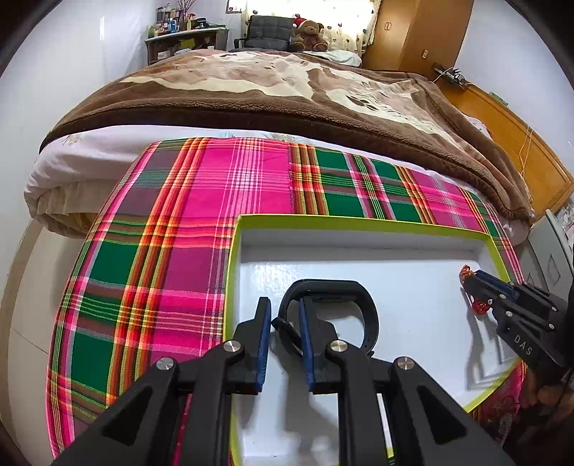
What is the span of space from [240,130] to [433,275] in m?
0.350

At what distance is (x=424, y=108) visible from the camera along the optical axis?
0.899 meters

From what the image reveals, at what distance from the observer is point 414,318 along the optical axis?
0.143m

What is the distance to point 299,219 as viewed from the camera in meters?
0.144

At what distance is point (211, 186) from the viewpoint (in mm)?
189

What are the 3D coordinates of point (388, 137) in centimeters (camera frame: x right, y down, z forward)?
(20.4, -21.3, 35.6)

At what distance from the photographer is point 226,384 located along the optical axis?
0.200 feet

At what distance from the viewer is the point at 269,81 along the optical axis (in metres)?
0.566

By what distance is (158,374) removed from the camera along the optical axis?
5.3 centimetres

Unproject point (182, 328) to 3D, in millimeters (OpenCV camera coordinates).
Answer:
(-63, 50, 120)

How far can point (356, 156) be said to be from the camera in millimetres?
254

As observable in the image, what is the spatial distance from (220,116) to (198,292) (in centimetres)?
32.1

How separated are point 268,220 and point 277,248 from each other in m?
0.024

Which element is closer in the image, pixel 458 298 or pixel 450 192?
pixel 458 298

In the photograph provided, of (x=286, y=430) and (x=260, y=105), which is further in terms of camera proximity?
(x=260, y=105)

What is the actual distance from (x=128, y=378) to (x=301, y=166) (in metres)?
0.239

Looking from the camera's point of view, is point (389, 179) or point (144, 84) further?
point (144, 84)

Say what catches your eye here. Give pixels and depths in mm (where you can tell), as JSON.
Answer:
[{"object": "bracelet", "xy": [479, 307]}, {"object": "teddy bear", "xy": [309, 36]}, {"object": "plaid cloth", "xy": [161, 251], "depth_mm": 147}, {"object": "brown blanket", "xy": [251, 90], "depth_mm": 476}, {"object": "wooden cabinet", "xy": [520, 143]}, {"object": "black wristband", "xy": [362, 305], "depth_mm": 134}]
